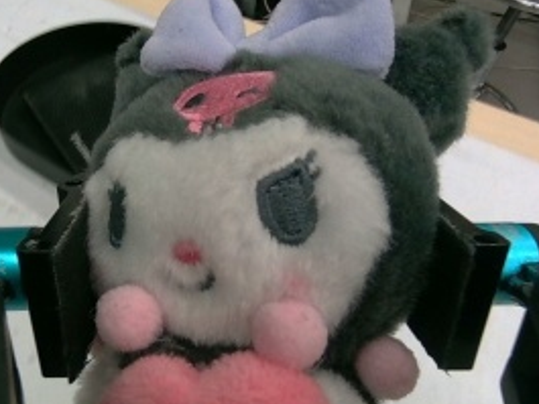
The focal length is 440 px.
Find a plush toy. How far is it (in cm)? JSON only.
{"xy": [259, 208], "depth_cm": 7.1}
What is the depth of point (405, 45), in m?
0.08
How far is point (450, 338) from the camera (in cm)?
8.3
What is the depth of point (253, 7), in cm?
156.2
